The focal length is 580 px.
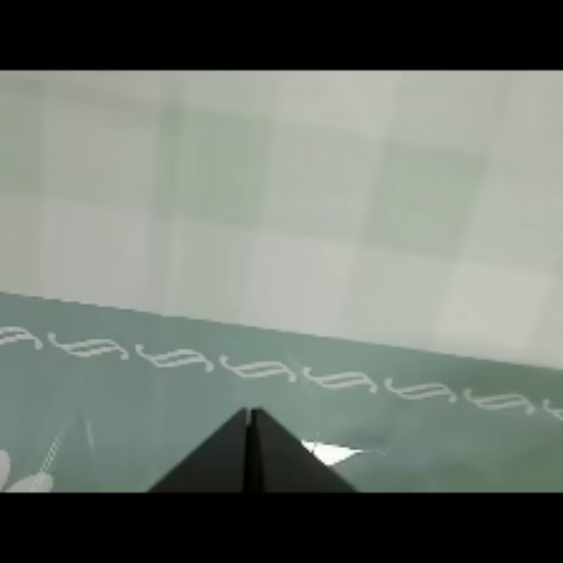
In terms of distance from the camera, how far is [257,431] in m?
0.17

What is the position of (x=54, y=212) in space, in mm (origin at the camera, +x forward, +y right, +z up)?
(246, -81, 43)

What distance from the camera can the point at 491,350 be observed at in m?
0.28

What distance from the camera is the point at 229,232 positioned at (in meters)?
0.25

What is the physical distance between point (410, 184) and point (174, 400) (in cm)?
15.0

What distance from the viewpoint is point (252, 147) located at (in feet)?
0.77

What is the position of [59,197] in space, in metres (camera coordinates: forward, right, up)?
(0.243, -0.078, 0.049)

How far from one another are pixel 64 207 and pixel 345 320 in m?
0.14

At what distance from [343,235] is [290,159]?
0.04 meters

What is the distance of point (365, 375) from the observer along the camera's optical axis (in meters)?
0.28

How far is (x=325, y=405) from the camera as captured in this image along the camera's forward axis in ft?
0.94

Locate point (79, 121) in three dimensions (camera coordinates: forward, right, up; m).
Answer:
(0.229, -0.066, 0.076)

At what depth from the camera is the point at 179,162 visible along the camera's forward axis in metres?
0.24

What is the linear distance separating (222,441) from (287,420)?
0.431 ft

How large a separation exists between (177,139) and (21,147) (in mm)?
63

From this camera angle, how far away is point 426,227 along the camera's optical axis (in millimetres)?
251

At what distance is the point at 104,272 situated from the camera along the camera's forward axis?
25.8cm

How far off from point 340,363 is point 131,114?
0.15 meters
